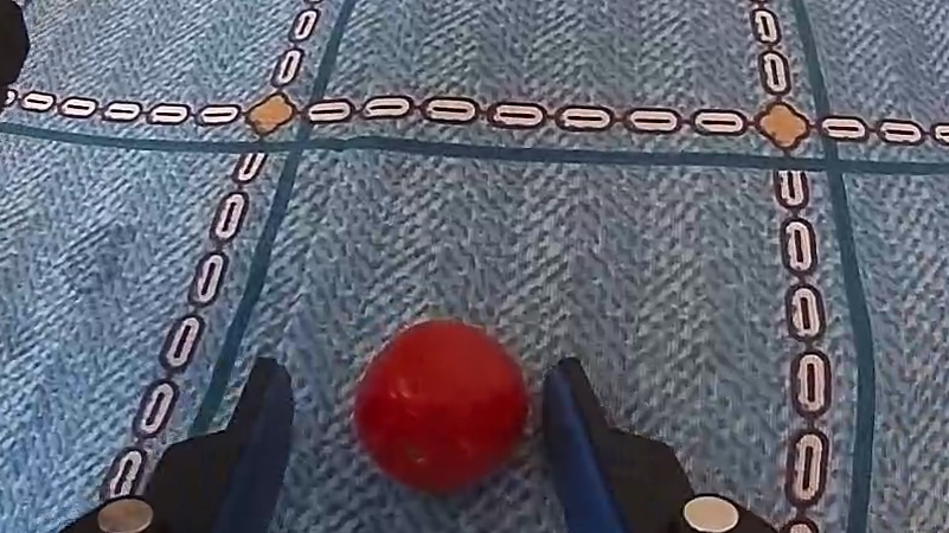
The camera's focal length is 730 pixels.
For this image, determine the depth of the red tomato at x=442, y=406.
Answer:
11.0 centimeters
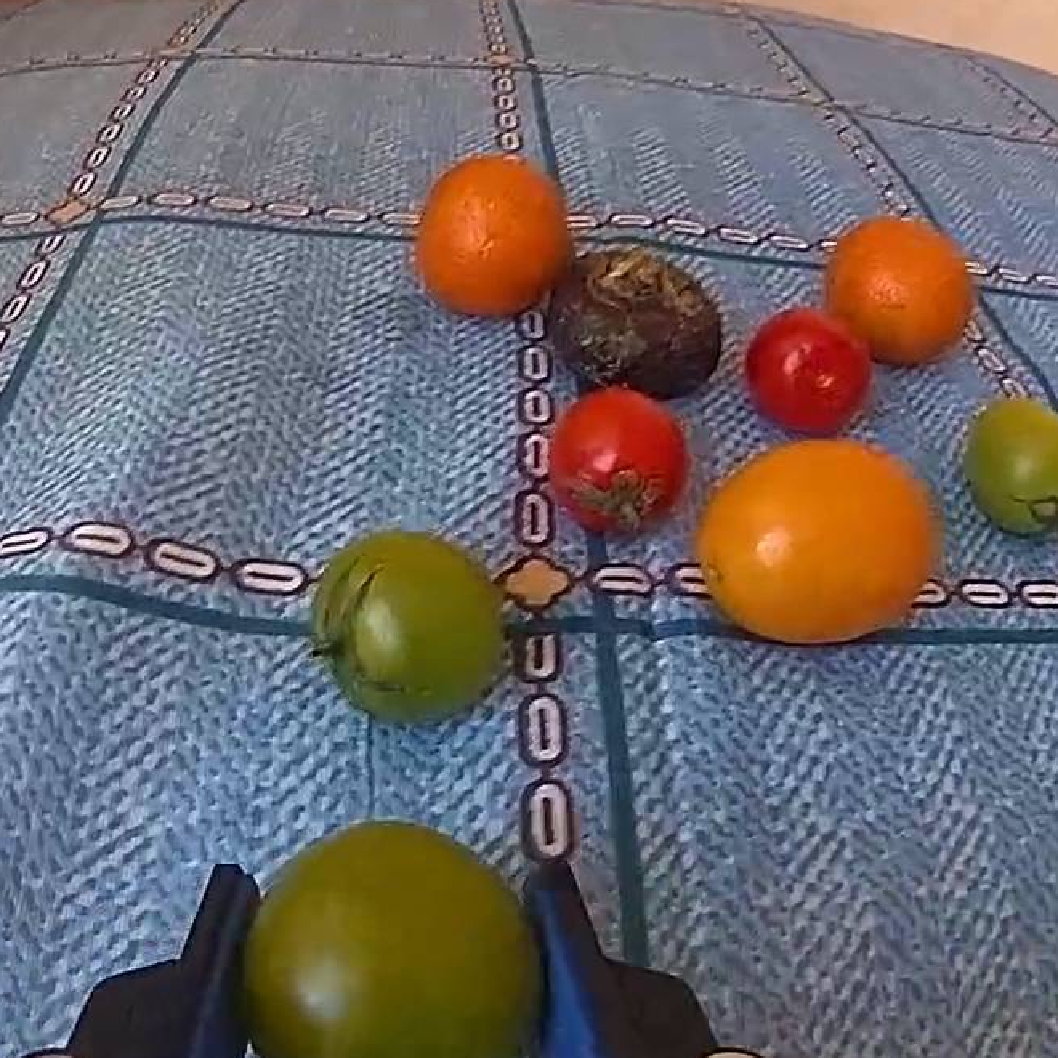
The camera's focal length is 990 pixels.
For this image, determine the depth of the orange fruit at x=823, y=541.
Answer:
15.1 centimeters
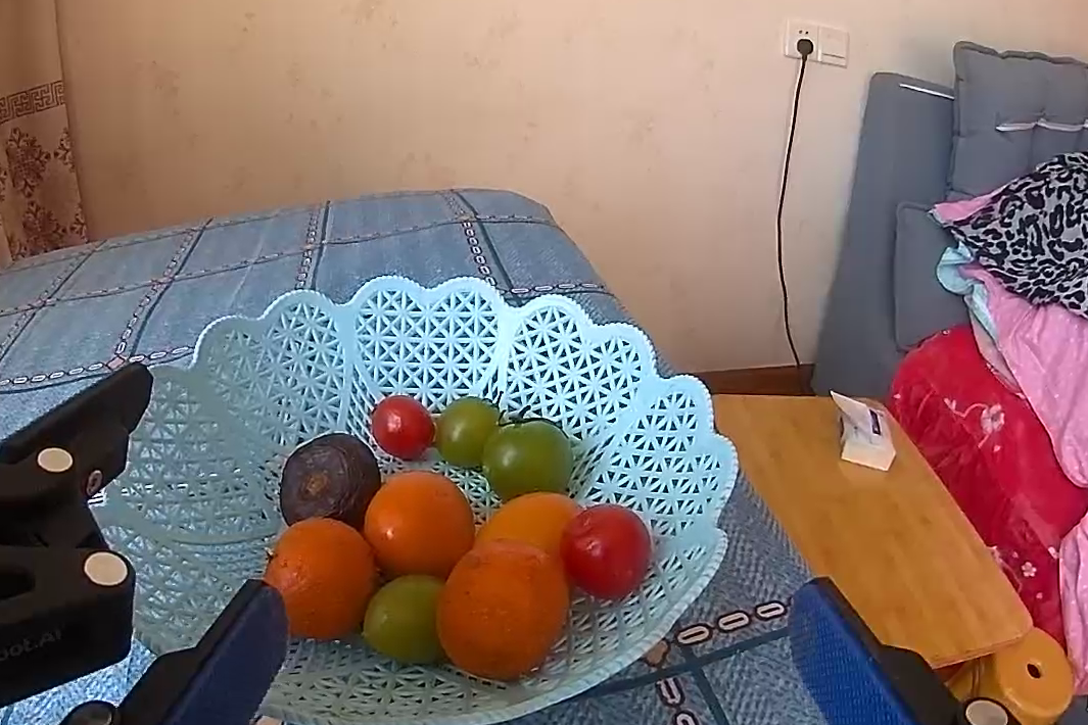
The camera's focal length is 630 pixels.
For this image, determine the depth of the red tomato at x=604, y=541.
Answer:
17.9 centimeters
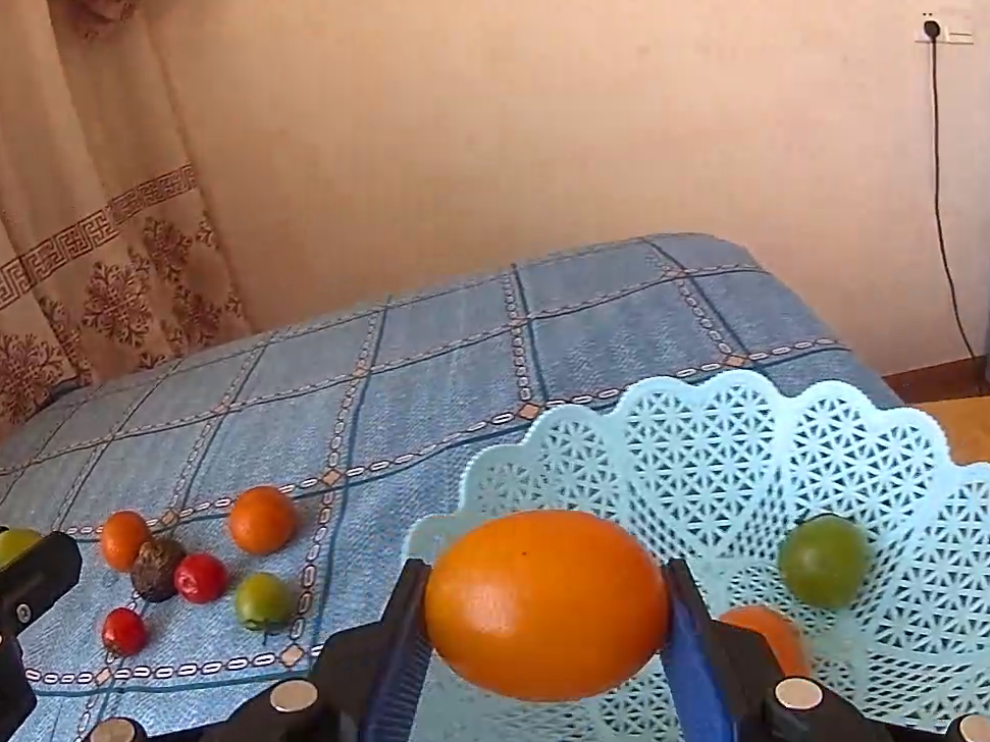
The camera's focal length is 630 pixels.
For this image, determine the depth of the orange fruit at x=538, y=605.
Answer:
9.9 centimeters
